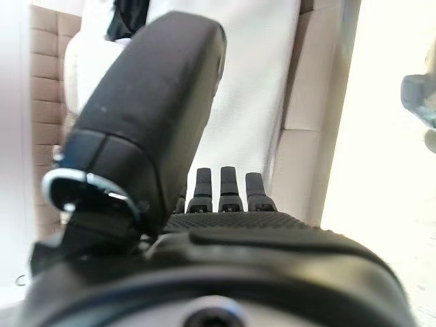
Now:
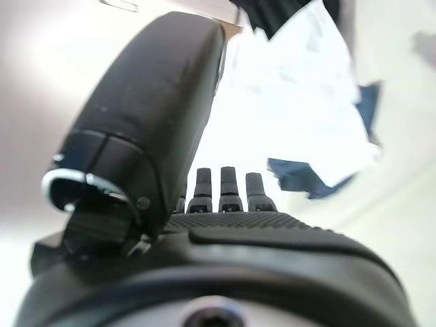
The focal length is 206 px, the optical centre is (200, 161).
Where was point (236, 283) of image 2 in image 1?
on the gripper
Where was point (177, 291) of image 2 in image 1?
on the gripper
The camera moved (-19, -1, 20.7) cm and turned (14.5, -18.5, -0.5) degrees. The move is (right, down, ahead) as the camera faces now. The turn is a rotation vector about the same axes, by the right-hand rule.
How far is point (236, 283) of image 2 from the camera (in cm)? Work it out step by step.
In image 1: it moves with the camera, so can't triangulate
Depth by eye ≈ 4.5 cm
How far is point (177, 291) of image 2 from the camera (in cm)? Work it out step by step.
In image 1: it moves with the camera, so can't triangulate
Depth by eye ≈ 4.5 cm
